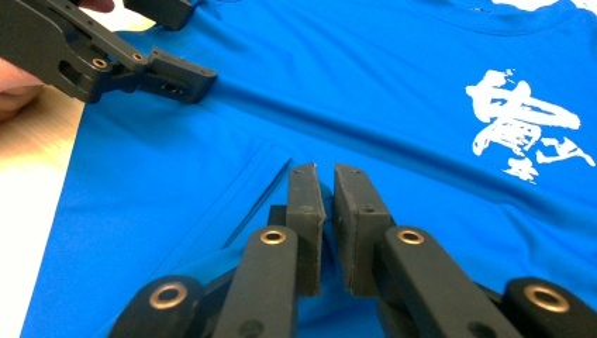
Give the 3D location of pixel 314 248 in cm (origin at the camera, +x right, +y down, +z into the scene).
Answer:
(0.4, 2.0, 7.8)

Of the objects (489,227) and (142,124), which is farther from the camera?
(142,124)

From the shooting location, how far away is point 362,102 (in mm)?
194

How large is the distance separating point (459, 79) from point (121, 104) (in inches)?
8.62

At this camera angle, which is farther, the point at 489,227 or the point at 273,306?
the point at 489,227

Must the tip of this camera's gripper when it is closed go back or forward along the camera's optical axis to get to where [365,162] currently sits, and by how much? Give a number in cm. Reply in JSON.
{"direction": "forward", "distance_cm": 5.8}

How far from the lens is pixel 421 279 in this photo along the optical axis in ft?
0.185

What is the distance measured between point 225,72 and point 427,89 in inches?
5.29

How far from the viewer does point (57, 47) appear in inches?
5.03

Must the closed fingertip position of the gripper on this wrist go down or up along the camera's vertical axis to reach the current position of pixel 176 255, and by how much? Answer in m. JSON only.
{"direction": "down", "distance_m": 0.035}

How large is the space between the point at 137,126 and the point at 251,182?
3.17 inches

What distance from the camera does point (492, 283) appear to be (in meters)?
0.126

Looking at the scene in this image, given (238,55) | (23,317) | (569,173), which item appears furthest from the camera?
(238,55)

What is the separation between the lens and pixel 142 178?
0.165 m

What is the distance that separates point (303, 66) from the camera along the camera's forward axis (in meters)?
0.211

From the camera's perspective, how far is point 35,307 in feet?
0.430

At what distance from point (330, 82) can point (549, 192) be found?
0.448 feet

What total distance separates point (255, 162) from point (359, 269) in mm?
103

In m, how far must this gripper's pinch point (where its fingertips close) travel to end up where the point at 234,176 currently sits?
0.068

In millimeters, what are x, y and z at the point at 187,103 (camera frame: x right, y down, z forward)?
(-68, -40, 190)

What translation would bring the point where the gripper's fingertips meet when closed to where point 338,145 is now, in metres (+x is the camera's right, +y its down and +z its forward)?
(0.015, -0.020, 0.065)

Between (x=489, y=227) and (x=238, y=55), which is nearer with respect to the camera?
(x=489, y=227)

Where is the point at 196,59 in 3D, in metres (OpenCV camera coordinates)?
(-0.072, -0.077, 0.215)

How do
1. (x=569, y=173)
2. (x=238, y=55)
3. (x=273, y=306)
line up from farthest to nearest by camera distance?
(x=238, y=55)
(x=569, y=173)
(x=273, y=306)

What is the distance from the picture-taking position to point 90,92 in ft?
0.444

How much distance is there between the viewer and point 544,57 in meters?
0.215

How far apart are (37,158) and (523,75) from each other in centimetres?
31.0
